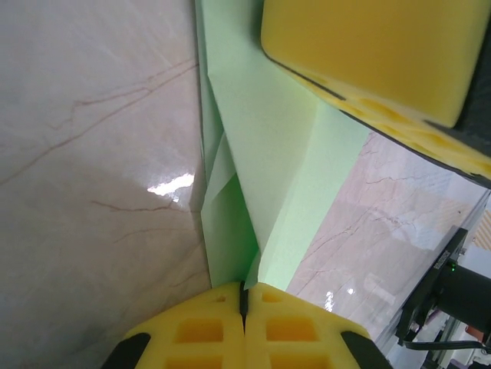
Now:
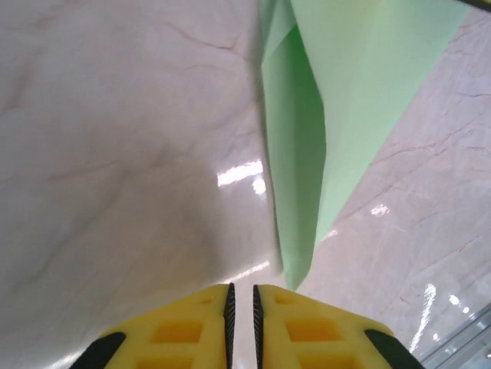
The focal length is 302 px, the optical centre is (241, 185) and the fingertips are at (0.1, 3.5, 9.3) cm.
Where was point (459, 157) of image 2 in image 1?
[367, 230]
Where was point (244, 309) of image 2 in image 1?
out of view
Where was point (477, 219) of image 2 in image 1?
[379, 269]
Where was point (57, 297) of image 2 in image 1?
out of view
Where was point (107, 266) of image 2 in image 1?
out of view
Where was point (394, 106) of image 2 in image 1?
[322, 209]
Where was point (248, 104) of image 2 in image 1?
[189, 250]
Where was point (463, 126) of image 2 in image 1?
[371, 206]
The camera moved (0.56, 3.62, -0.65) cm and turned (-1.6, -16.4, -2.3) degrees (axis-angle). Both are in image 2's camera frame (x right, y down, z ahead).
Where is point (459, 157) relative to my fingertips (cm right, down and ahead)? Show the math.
In image 1: (367, 230)
Lens distortion: small
Without the rotation = (367, 230) rotated by (1.6, 16.4, 2.3) degrees = (483, 237)
Shift in y = 237 - 157 = 80 px
Pixels from centre = 237 - 185 = 52 px
Depth = (focal length * move down - pixels from centre * move ahead) / shift = (302 * 3.62 - 52 * (-0.65)) / 80 = (1093.24 - (-33.8)) / 80 = 1127.04 / 80 = 14.1 cm
Right of the camera = (x - centre x) * depth / focal length = (459 - 241) * 14.1 / 302 = 10.2 cm
Down from the camera = (y - centre y) * depth / focal length = (157 - 185) * 14.1 / 302 = -1.3 cm
Offset = (right, down, depth) - fingertips = (10.2, -1.3, 14.1) - (0.1, 3.5, 9.3) = (10.1, -4.8, 4.8) cm
Between the fingers? no
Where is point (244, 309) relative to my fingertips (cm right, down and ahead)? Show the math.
In image 1: out of view, so can't triangulate
Estimated depth ≈ 11.2 cm
Right of the camera = (x - centre x) * depth / focal length = (244 - 241) * 11.2 / 302 = 0.1 cm
Down from the camera = (y - centre y) * depth / focal length = (309 - 185) * 11.2 / 302 = 4.6 cm
Offset = (right, down, depth) - fingertips = (0.1, 4.6, 11.2) - (0.1, 3.5, 9.3) = (0.0, 1.1, 1.9) cm
Between the fingers? no
